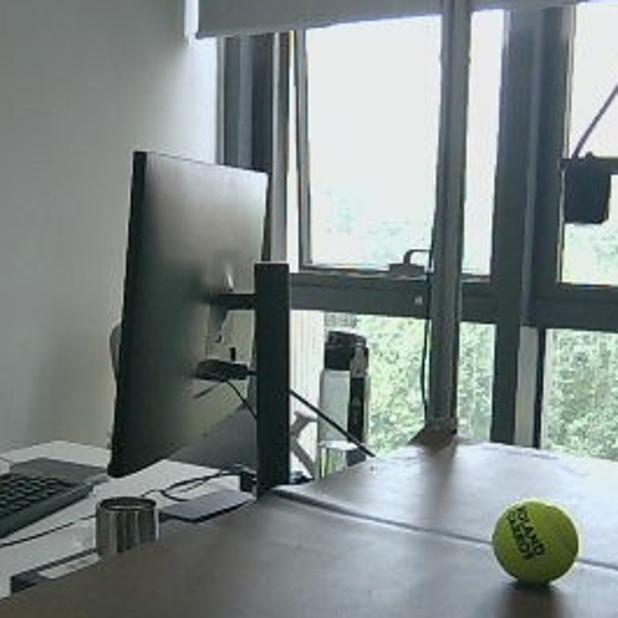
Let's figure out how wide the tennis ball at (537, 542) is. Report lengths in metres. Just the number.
0.065
